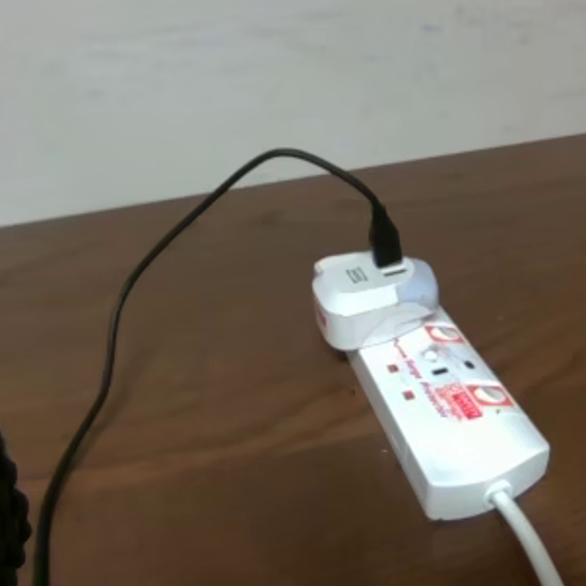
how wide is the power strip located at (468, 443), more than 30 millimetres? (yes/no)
yes

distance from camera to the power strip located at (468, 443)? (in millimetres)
286

